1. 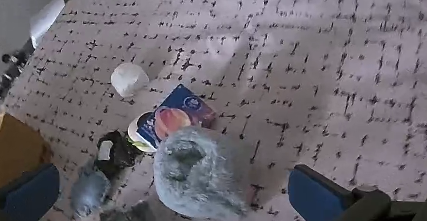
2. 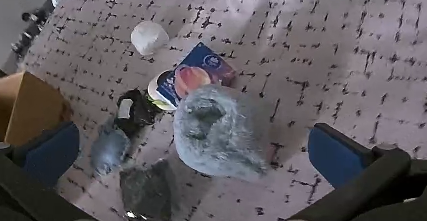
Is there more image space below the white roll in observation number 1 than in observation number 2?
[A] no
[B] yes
A
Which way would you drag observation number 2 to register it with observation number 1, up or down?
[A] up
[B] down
B
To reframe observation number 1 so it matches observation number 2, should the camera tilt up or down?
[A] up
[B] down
B
